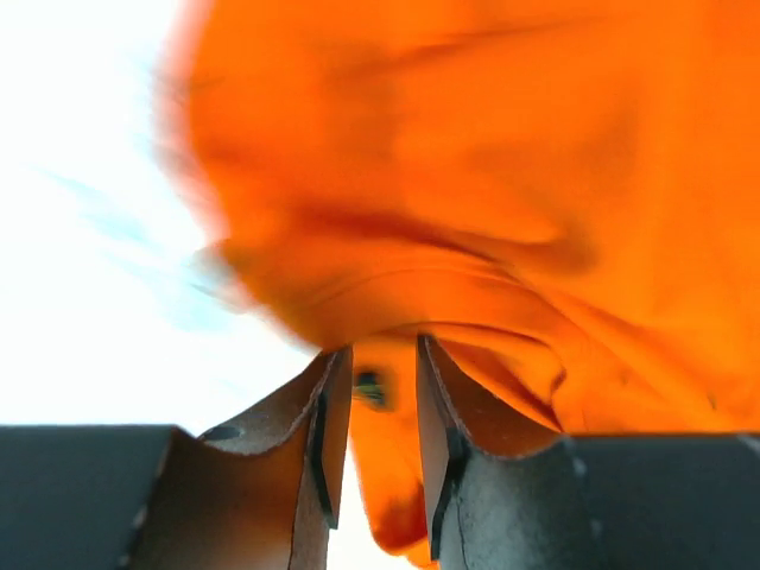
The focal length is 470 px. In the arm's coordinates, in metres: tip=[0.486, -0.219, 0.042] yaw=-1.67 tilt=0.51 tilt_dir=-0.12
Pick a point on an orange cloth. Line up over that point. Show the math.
Orange cloth: at (475, 178)
Spot straight below the gripper: (381, 331)
Error right in the image ≈ 0.028 m
Error up in the image ≈ 0.051 m
Image right, in the arm's axes = (cos(yaw), sin(yaw)) = (cos(-1.67), sin(-1.67)) = (-0.099, -0.995)
Image up, in the arm's axes = (-sin(yaw), cos(yaw)) = (0.995, -0.099)
Move = error right · image right + error up · image up = 0.028 · (-0.099, -0.995) + 0.051 · (0.995, -0.099) = (0.048, -0.033) m
New position = tip + move = (0.486, -0.219) + (0.048, -0.033) = (0.534, -0.252) m
Distance to move = √(0.048² + (-0.033)²) = 0.058 m
Lined up before the move (within 0.02 m)? 0.058 ≥ 0.02, so no
